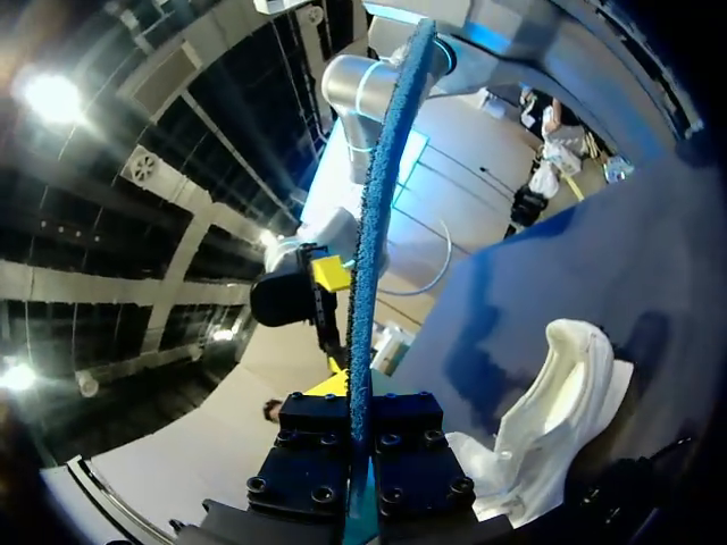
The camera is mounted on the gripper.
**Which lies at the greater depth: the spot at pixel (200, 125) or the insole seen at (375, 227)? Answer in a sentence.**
The spot at pixel (200, 125) is farther.

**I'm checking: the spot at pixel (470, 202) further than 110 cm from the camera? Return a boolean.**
True

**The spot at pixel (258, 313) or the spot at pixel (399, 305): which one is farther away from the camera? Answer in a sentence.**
I'd go with the spot at pixel (399, 305).

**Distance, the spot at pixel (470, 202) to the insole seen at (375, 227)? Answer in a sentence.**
It's about 243.9 cm.

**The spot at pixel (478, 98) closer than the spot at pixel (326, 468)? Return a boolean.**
False

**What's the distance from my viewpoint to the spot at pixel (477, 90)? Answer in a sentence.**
It's 43.1 cm away.

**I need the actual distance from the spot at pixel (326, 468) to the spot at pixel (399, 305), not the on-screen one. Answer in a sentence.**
They're about 220.7 cm apart.

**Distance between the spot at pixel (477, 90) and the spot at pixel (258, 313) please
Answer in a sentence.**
They're about 71.0 cm apart.

